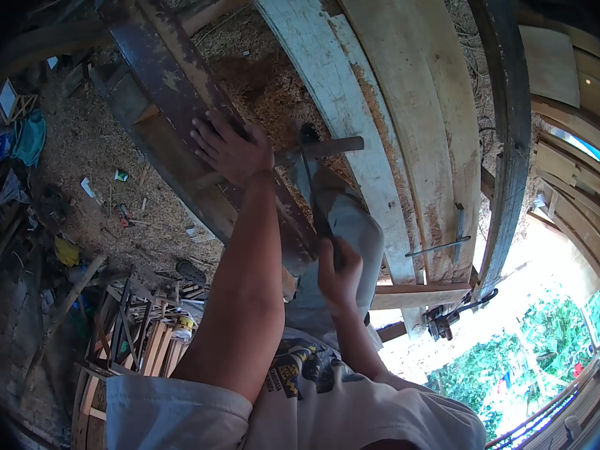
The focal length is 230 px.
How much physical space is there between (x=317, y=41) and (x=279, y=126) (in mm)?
581

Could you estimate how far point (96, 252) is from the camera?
1.38 m

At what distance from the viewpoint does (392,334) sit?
1252mm

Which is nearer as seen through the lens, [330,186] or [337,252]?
[337,252]

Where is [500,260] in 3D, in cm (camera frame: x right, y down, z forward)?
(98.1, 16.3, 79.6)

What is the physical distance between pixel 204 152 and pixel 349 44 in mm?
352

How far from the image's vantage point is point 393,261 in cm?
72.3

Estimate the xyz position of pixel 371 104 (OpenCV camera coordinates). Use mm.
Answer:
(147, -250, 414)

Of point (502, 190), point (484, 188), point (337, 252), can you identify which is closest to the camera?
point (337, 252)

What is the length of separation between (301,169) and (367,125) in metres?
0.45

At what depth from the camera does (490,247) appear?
0.75 metres

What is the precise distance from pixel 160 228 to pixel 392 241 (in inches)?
53.19

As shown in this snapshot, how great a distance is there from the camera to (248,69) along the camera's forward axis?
697 mm

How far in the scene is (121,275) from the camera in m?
1.59

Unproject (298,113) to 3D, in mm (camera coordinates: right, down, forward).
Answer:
(-8, -436, 829)

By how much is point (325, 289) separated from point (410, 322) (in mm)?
1011

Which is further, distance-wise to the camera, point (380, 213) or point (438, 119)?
point (380, 213)

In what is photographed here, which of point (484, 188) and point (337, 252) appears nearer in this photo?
point (337, 252)

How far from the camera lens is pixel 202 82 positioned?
0.34 metres

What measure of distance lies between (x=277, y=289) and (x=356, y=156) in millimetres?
353

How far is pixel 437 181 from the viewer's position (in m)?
0.53

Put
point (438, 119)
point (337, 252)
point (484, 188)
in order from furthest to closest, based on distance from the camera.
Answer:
point (484, 188), point (438, 119), point (337, 252)

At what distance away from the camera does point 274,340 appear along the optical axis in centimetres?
21.7
